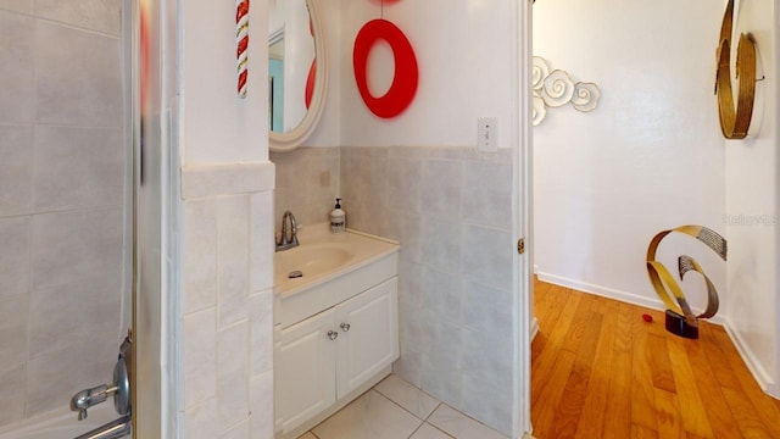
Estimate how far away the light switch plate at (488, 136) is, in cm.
128.2
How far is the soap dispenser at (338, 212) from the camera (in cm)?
178.7
